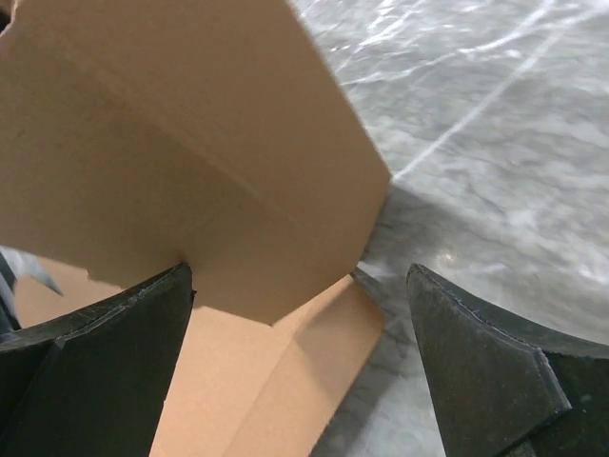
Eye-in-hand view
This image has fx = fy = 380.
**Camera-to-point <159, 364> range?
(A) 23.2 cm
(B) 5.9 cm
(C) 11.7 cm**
C

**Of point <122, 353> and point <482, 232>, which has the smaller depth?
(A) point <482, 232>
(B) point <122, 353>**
B

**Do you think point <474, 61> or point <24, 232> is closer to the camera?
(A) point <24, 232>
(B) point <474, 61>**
A

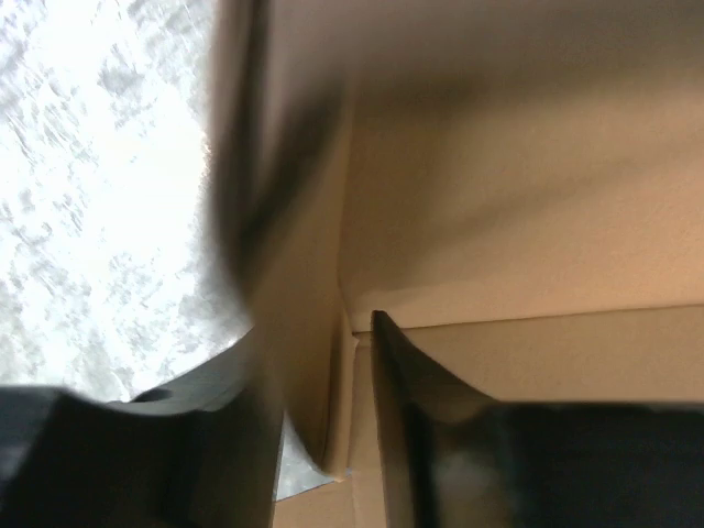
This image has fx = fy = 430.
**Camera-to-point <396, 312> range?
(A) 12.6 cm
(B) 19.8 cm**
B

